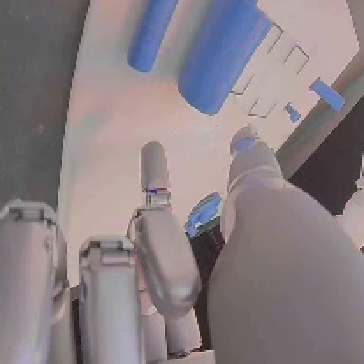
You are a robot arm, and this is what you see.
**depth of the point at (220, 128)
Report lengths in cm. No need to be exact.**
approximately 24 centimeters

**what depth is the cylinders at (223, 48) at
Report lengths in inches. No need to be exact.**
approximately 5 inches

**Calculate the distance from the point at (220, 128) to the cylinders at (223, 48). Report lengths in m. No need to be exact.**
approximately 0.12 meters

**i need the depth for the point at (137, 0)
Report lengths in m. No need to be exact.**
approximately 0.11 meters

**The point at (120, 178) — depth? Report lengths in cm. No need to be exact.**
approximately 20 centimeters

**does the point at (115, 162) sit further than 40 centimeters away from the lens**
no

